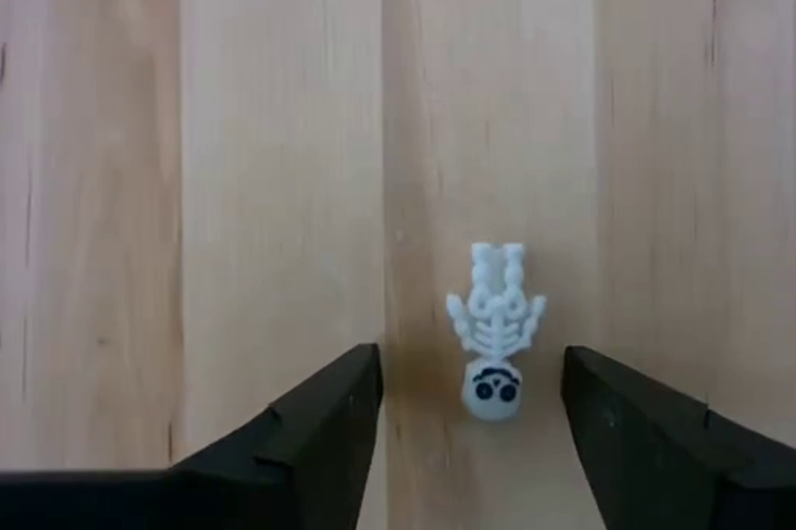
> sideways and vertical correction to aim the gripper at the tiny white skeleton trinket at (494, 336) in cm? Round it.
Right: 0 cm, then up: 1 cm
